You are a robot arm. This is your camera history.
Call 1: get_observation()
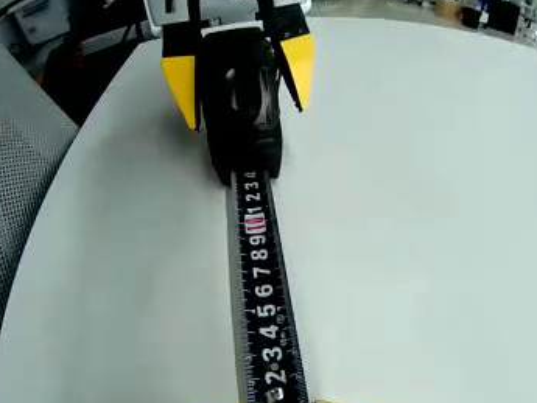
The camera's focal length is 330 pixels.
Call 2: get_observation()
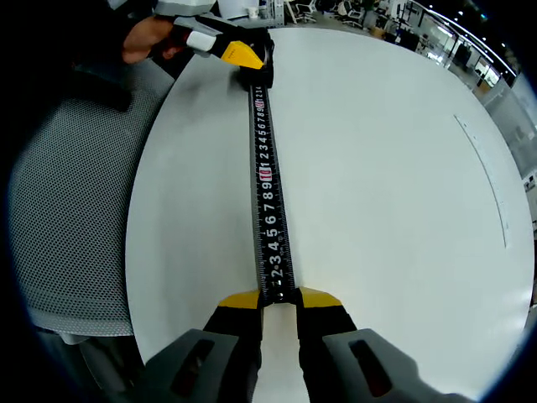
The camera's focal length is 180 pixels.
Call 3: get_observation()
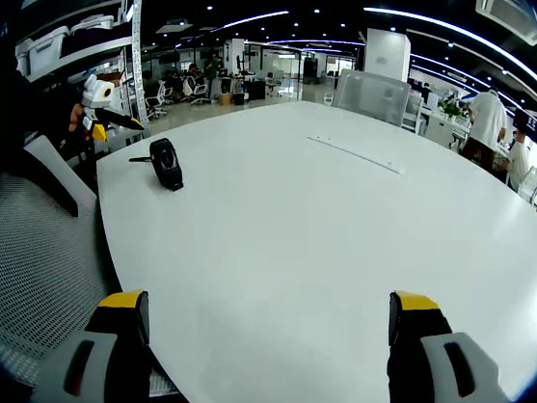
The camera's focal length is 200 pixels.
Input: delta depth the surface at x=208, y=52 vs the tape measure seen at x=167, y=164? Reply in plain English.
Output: Around 470.4 cm, I think.
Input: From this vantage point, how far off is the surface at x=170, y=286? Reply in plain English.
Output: The camera is 21.3 cm from the surface at x=170, y=286.
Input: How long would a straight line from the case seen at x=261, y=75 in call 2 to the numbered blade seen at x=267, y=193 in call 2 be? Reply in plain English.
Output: Approximately 16.5 cm.
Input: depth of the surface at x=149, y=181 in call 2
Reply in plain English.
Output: Looks like 16.9 cm.
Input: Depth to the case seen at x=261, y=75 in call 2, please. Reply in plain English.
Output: Approximately 18.4 cm.
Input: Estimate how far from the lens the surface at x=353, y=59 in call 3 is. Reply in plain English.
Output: Around 466.7 cm.
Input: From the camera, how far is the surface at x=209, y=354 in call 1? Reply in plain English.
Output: Roughly 13.4 cm.
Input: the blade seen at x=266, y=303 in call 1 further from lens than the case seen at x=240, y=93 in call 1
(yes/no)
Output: No.
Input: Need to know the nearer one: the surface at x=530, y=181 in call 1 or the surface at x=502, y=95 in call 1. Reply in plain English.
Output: Looks like the surface at x=530, y=181 in call 1.
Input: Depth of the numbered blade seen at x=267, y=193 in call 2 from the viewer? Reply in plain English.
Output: Roughly 13.9 cm.
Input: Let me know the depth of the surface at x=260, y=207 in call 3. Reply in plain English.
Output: Looks like 33.6 cm.
